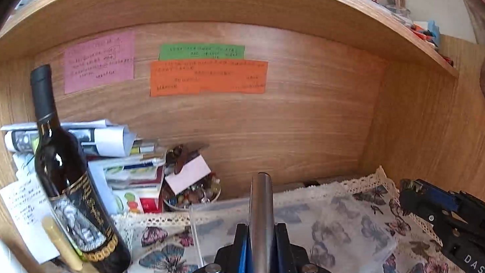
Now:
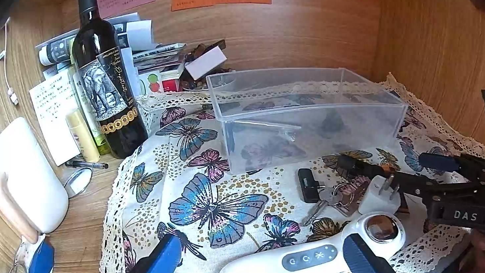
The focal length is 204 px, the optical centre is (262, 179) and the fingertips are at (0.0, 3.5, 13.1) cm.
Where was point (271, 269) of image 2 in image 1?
out of view
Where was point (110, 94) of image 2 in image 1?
[86, 230]
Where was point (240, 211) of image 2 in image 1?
out of view
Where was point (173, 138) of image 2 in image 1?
out of view
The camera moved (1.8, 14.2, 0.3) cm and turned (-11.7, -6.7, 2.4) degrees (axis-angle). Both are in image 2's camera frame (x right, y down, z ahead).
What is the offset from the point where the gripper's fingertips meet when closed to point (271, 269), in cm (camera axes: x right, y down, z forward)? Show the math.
Same point in image 1: out of view, so can't triangulate
Depth ≈ 13.3 cm
Right of the camera ≈ 0.6 cm
Down from the camera ≈ 6.4 cm
From the fingertips = (right, down, depth) - fingertips = (0.6, 6.4, 13.3) - (0.0, 3.5, 13.1) = (0.6, 2.9, 0.2) cm
Between the fingers? no
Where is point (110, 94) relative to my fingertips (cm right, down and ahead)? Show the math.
Same point in image 1: (86, 230)
Lens distortion: too large to triangulate
Depth ≈ 19.4 cm
Right of the camera ≈ -20.1 cm
Down from the camera ≈ -11.1 cm
From the fingertips = (right, down, depth) - fingertips = (-20.1, -11.1, 19.4) - (0.0, 3.5, 13.1) = (-20.1, -14.6, 6.3) cm
Between the fingers? no
